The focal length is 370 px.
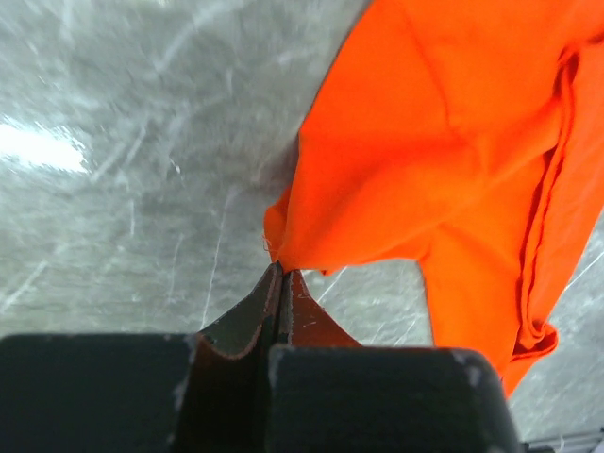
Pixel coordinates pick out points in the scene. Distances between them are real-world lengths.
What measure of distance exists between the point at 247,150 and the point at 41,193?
9.8 centimetres

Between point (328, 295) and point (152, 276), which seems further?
point (328, 295)

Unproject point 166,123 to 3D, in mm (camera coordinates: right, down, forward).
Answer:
(-64, -50, 175)

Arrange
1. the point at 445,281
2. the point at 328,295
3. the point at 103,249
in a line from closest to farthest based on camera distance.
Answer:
the point at 103,249 < the point at 328,295 < the point at 445,281

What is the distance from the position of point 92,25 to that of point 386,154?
0.488 ft

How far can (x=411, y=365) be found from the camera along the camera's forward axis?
0.106 ft

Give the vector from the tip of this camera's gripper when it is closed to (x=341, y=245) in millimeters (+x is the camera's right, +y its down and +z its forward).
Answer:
(26, -9, 36)

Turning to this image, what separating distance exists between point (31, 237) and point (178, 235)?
0.07 m

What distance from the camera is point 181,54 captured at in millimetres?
164

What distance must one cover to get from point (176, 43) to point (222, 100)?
31 mm

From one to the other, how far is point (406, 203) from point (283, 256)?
3.69 inches

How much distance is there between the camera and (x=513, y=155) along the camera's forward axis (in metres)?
0.23

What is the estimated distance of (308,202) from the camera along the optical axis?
0.585 feet

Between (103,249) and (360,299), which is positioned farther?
(360,299)

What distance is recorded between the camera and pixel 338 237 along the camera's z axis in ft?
0.60

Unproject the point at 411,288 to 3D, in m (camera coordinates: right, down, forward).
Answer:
(0.088, 0.048, 0.295)

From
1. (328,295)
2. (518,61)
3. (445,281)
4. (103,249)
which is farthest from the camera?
(445,281)

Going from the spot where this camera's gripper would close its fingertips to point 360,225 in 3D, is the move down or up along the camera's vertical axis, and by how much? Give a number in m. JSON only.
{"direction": "up", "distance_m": 0.020}

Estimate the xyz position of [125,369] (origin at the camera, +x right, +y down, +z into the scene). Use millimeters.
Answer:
(-15, 12, 32)

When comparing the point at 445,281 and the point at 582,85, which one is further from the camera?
the point at 445,281

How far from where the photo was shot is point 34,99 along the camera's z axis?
152mm

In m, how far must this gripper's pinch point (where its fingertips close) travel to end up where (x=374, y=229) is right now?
0.07

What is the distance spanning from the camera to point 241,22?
0.17 metres

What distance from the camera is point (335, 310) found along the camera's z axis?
27.4 cm

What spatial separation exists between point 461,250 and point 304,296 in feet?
0.69

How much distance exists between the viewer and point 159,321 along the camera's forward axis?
222mm

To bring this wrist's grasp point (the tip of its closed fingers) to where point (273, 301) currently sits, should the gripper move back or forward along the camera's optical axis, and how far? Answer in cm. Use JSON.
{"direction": "back", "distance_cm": 4.5}
